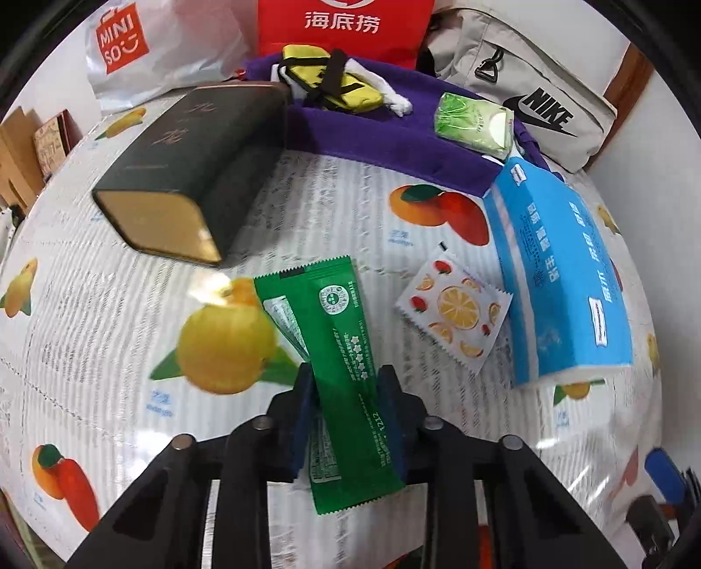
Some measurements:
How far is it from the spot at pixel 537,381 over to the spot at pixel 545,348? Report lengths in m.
Best guess: 0.020 m.

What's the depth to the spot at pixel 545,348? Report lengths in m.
0.116 m from the camera.

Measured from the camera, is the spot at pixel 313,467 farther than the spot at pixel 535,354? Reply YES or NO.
NO

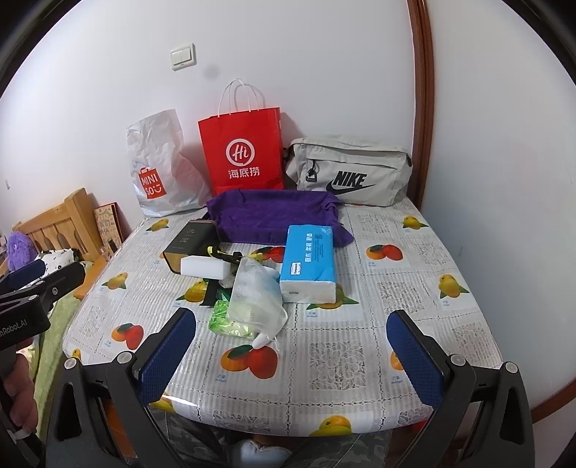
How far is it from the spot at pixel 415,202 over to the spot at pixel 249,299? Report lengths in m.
Best guess: 0.766 m.

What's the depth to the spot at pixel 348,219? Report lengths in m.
0.572 m from the camera.

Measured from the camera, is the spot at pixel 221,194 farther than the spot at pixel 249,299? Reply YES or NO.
YES

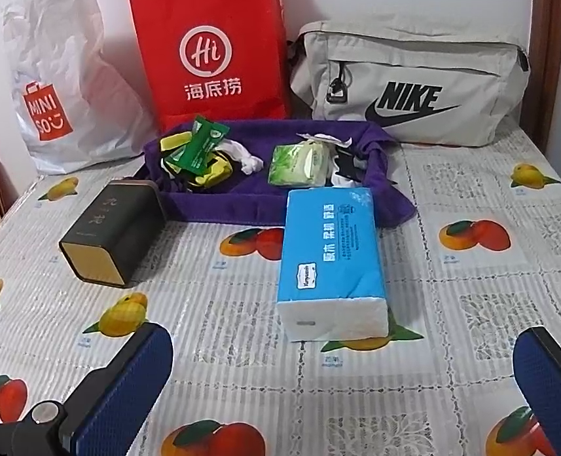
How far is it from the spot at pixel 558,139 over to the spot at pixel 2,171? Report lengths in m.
Best guess: 1.314 m.

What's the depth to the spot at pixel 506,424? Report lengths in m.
0.246 m from the camera.

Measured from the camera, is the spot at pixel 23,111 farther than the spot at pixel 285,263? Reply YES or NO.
YES

